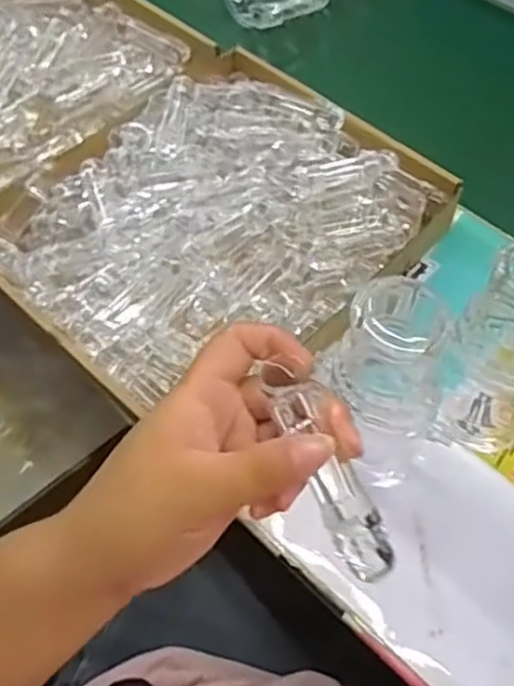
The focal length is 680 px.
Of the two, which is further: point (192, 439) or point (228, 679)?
point (228, 679)

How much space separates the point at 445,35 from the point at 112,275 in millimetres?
646

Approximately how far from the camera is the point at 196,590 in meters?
0.55

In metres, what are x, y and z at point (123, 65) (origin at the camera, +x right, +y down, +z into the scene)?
(-0.130, -0.275, 0.671)

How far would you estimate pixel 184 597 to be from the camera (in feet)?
1.80

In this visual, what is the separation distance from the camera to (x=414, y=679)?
16.71 inches

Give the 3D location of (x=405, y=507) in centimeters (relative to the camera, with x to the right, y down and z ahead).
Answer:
(10.5, 11.5, 47.2)

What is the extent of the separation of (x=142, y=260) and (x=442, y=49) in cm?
62.9

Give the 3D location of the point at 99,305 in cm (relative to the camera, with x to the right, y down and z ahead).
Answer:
(-11.5, -2.8, 50.9)

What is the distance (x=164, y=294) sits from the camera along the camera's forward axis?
1.634ft

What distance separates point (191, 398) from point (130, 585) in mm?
81

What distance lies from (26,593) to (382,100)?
871 millimetres

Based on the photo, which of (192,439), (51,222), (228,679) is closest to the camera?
(192,439)

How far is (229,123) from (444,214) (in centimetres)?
20.3

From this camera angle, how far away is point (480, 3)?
2.828 feet

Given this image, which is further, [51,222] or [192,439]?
[51,222]

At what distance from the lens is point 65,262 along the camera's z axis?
0.54 metres

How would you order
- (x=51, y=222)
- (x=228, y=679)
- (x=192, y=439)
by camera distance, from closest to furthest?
1. (x=192, y=439)
2. (x=228, y=679)
3. (x=51, y=222)

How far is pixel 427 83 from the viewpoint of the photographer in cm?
94.5

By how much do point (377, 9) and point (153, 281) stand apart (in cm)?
60.7

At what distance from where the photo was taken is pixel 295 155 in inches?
22.69

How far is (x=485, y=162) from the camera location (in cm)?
97.2
